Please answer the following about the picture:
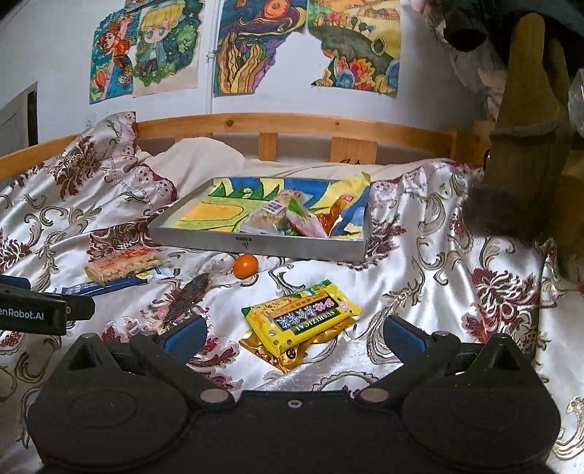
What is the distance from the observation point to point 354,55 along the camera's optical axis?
1.939 feet

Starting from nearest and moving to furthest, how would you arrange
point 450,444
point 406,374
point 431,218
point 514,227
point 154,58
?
point 450,444 < point 406,374 < point 514,227 < point 431,218 < point 154,58

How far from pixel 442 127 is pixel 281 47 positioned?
509mm

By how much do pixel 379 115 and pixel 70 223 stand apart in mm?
806

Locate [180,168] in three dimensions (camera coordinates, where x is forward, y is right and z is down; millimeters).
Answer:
(604, -279, -206)

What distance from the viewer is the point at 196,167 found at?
24.45 inches

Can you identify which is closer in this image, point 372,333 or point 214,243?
point 372,333

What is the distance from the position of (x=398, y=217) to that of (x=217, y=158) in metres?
0.462

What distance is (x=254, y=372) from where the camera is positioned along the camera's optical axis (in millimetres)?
222

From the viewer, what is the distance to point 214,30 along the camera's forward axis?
586mm

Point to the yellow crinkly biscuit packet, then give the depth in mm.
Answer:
(301, 315), 250 mm

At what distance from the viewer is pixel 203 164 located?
62.7 centimetres

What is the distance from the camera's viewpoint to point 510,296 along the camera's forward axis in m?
0.241

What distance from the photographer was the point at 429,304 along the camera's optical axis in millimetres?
278

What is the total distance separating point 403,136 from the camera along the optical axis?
620 millimetres

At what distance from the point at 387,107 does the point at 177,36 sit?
0.686 meters

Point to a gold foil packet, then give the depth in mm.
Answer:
(292, 352), 229 mm

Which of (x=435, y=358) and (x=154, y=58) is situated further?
(x=154, y=58)

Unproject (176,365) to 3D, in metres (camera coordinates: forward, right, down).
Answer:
(0.067, -0.033, 0.032)
